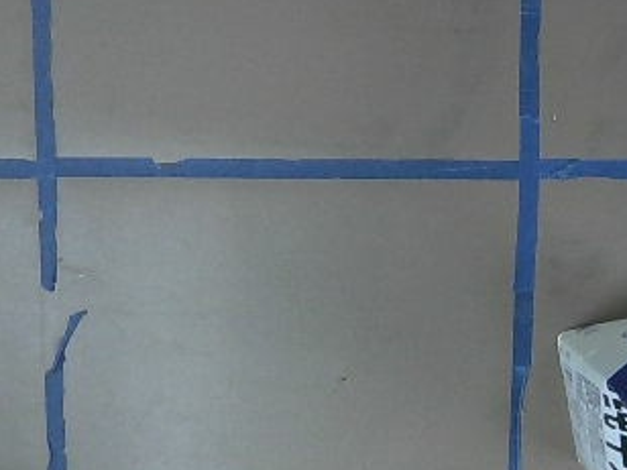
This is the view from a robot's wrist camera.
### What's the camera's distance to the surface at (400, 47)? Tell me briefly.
The depth is 46.5 cm.

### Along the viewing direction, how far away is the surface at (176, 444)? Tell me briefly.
The camera is 49.9 cm from the surface at (176, 444).

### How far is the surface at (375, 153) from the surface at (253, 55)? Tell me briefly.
Close to 7.7 cm.

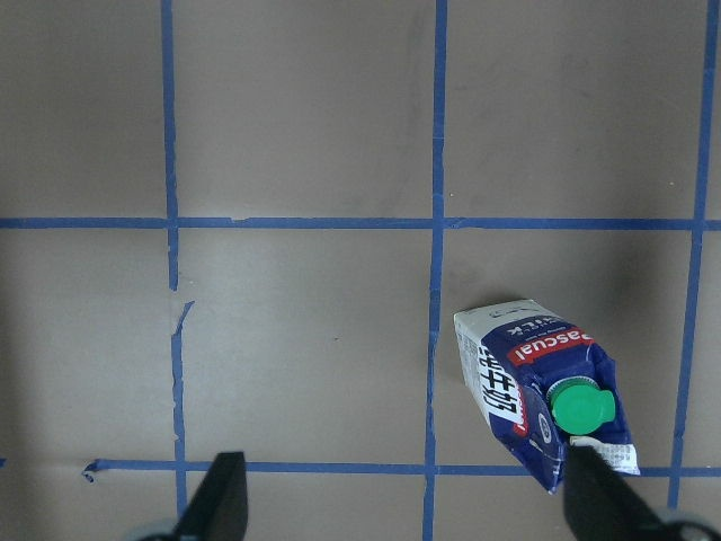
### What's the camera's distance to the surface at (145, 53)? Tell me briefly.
The depth is 45.8 cm.

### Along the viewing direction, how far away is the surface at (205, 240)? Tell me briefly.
The camera is 48.0 cm from the surface at (205, 240).

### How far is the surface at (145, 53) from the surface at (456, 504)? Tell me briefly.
Close to 50.6 cm.

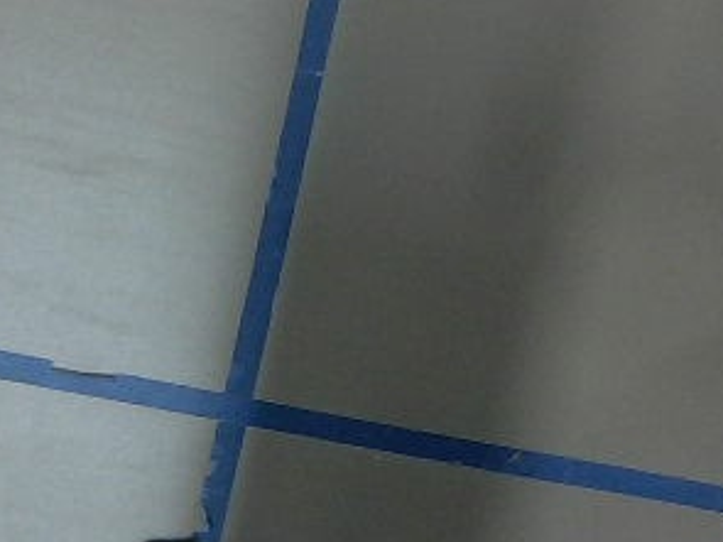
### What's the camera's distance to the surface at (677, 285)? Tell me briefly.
The depth is 39.8 cm.

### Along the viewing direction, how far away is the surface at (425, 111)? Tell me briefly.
The camera is 38.2 cm from the surface at (425, 111).

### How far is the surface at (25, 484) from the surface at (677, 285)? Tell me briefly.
Close to 23.6 cm.

